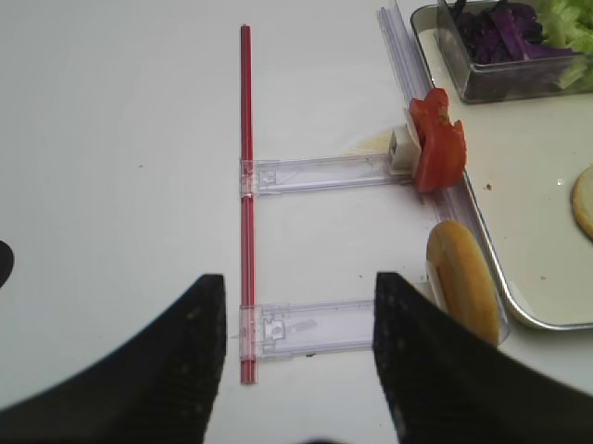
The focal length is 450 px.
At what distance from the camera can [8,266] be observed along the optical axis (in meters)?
0.374

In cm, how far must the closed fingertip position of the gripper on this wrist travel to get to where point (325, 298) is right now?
23.0

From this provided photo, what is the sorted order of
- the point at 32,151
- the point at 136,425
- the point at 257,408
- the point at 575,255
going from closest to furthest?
the point at 136,425
the point at 257,408
the point at 575,255
the point at 32,151

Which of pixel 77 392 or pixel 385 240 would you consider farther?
pixel 385 240

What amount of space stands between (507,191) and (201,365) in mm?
359

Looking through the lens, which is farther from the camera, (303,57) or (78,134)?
(303,57)

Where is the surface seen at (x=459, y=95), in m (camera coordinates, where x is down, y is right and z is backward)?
(-0.105, 0.161, -0.456)

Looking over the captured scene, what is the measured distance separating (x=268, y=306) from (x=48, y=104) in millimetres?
329

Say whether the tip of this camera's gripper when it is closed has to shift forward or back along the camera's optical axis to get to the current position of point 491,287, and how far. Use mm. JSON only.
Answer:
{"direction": "forward", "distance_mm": 125}

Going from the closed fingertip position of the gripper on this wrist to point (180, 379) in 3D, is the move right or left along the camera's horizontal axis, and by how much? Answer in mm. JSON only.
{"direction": "left", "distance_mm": 21}

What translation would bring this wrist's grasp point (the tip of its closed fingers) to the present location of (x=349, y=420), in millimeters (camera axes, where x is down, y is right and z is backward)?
(116, 33, -177)

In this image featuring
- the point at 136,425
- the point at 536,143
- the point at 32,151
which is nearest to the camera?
the point at 136,425

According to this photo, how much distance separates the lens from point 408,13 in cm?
53.7

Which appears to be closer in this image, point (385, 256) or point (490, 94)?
point (385, 256)

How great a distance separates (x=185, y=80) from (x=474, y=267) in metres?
0.367

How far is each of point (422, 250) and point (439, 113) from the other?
0.367 feet

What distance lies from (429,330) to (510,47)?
0.435 metres

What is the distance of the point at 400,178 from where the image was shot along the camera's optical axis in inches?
15.77

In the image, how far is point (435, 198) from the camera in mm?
391

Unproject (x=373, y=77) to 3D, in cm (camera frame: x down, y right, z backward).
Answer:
(-13.0, 8.0, -48.0)

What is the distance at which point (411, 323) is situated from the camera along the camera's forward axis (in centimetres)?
8.9

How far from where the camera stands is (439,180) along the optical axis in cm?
35.8

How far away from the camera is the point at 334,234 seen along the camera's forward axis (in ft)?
1.236

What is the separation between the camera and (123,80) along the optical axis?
496 millimetres

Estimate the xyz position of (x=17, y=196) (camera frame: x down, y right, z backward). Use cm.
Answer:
(-0.3, -25.5, -41.5)

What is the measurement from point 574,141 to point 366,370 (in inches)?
11.22

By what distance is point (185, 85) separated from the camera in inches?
19.19
